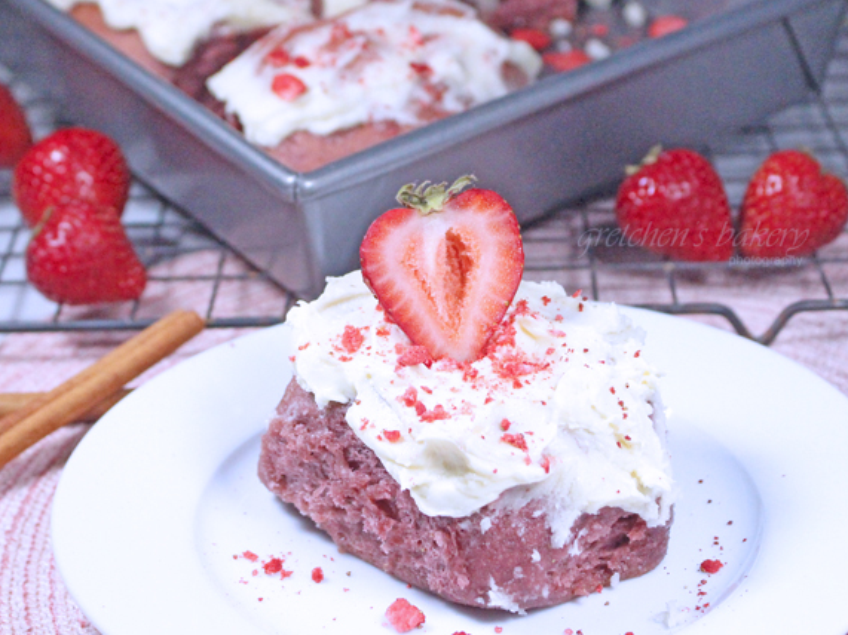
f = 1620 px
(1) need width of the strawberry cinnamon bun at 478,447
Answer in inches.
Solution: approx. 3.4 in
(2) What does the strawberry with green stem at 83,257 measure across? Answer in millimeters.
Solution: approx. 30 mm
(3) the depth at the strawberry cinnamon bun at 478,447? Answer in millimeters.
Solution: approx. 339 mm
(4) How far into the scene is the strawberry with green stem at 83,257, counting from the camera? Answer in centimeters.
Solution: approx. 45.4 cm
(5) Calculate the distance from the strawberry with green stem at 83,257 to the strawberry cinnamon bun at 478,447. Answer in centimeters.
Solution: approx. 16.5 cm
